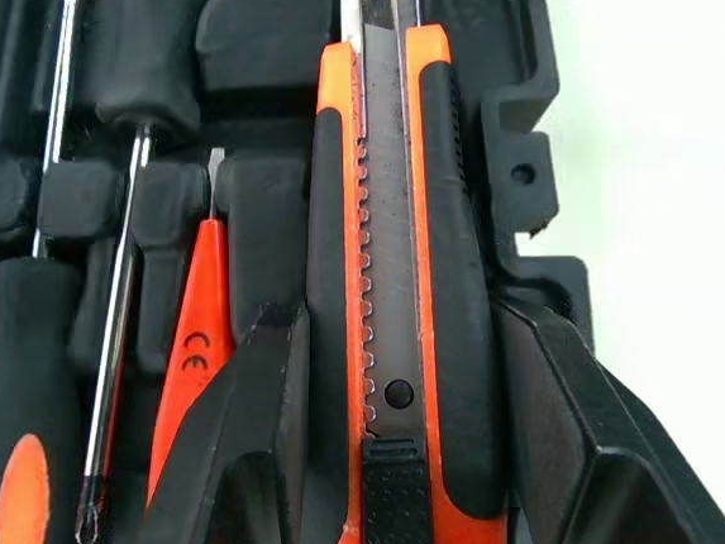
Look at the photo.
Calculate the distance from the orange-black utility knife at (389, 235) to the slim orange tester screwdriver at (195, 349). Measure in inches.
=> 1.8 in
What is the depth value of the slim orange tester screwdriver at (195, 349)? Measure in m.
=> 0.099 m
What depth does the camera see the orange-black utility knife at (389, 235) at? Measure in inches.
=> 4.2 in
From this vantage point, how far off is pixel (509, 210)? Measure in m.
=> 0.098 m
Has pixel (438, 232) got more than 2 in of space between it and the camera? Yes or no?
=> Yes
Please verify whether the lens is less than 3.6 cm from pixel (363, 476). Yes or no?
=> No
